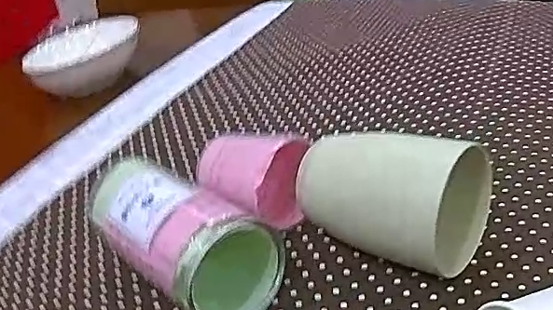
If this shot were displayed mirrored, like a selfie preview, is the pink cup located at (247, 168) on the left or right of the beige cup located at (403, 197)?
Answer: right
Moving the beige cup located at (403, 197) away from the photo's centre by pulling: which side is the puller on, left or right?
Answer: right
